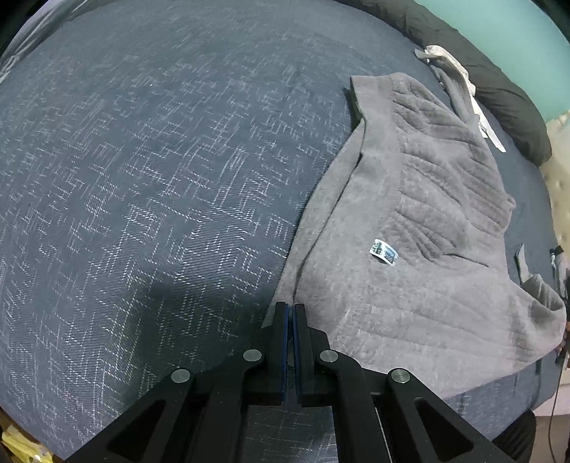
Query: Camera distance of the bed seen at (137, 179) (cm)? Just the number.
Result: 12.8
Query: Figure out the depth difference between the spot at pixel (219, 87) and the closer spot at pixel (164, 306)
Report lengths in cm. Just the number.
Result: 6.9
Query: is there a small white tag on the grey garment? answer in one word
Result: yes
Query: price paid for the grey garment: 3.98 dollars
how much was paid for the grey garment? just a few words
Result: 3.98 dollars
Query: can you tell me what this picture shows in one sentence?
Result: a black gripper is reaching over a dark blue-grey textured cover with a crumpled grey garment lying on it, and there are more fabric items towards the top right.
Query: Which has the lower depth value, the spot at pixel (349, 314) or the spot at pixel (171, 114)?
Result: spot at pixel (349, 314)
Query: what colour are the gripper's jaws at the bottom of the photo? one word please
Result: black
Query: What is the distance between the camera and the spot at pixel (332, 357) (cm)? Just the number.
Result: 7.2
